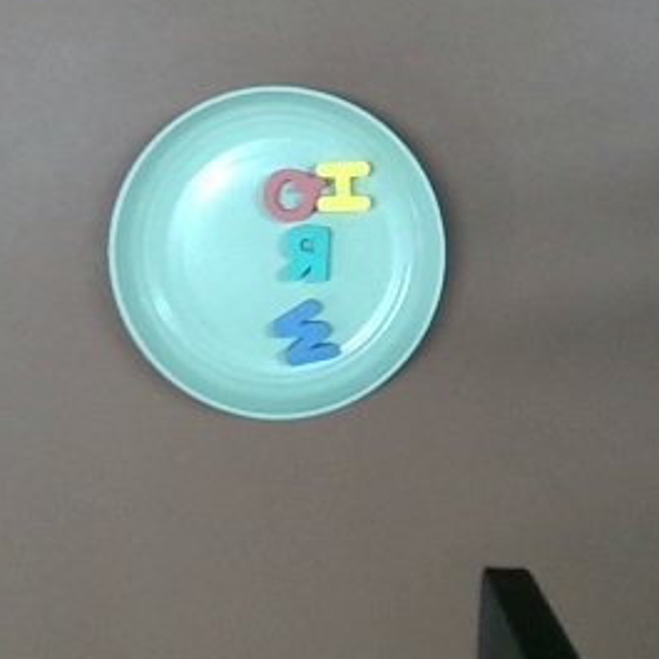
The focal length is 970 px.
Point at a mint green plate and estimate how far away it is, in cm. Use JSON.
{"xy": [197, 247], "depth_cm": 59.3}
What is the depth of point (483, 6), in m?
0.572
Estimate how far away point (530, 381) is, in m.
0.597
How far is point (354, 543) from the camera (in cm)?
61.6
